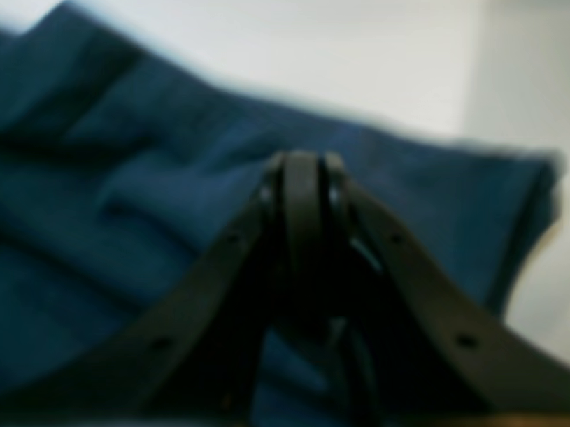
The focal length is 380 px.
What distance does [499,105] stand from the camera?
7.41 inches

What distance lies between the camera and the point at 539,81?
19.2 centimetres

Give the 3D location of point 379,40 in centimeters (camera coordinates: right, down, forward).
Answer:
(4.9, -9.0, 19.5)

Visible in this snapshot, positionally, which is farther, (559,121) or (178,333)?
(559,121)

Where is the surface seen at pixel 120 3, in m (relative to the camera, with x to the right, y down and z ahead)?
(-0.080, -0.103, 0.193)

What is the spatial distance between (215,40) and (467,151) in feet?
0.443

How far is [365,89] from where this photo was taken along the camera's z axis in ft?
0.617

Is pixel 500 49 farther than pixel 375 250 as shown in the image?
Yes

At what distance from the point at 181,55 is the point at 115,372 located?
16.8 cm

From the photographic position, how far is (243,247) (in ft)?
0.268

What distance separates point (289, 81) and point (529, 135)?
0.409ft

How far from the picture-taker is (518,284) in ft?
0.536

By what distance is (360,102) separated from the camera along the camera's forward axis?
0.186 m

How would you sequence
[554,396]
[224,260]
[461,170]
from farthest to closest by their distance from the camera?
[461,170]
[224,260]
[554,396]

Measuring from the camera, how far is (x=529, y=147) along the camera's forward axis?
0.183m

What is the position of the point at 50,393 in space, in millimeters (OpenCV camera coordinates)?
(-29, 22, 50)

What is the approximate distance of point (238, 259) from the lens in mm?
78

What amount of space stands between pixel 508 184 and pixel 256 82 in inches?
5.07

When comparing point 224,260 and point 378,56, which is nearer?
point 224,260

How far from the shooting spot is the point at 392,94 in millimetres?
188

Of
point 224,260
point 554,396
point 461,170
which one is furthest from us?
point 461,170

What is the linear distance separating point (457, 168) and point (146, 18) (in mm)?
166

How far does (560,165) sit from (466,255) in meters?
0.079
